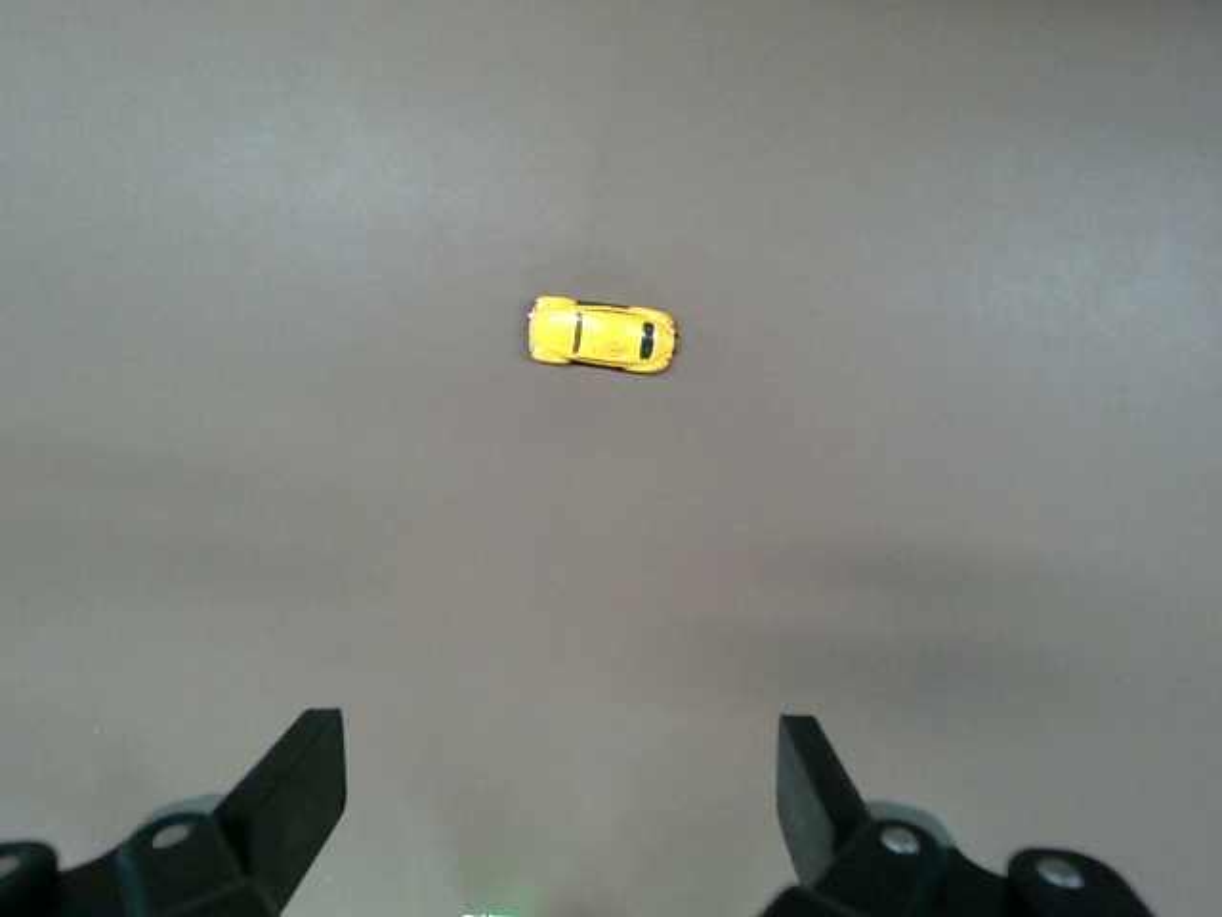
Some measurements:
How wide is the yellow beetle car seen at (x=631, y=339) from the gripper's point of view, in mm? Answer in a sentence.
Edge to edge, the yellow beetle car seen at (x=631, y=339) spans 44 millimetres.
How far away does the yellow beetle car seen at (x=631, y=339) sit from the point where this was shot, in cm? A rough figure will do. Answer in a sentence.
In this image, the depth of the yellow beetle car seen at (x=631, y=339) is roughly 52 centimetres.
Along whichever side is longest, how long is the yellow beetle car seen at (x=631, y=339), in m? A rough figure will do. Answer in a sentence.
The longest measurement of the yellow beetle car seen at (x=631, y=339) is around 0.10 metres.
